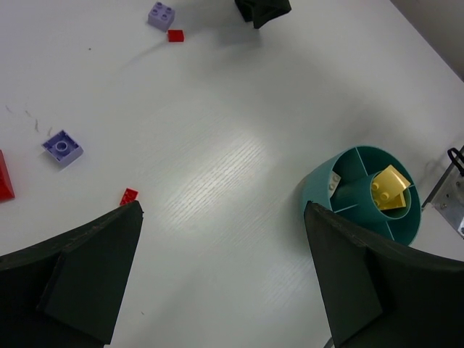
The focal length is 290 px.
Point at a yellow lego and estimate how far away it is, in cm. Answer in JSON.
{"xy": [388, 184], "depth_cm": 33.8}
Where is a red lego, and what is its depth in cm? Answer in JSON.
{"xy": [7, 193], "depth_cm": 32.5}
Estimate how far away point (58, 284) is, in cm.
8.1
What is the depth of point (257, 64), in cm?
49.1
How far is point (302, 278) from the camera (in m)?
0.41
